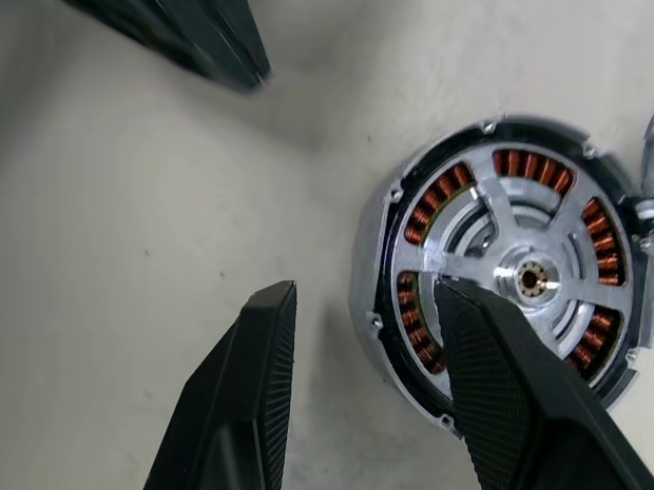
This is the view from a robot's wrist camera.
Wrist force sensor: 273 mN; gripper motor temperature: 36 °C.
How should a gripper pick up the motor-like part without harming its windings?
Grip it by its solid outer rim and keep the fingertips out of the openings.
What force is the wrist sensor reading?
The wrist force sensor reads 273 mN.
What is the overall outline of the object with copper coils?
It is roughly circular.
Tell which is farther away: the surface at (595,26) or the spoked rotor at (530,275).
The surface at (595,26).
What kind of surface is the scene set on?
A plain, pale surface with small specks
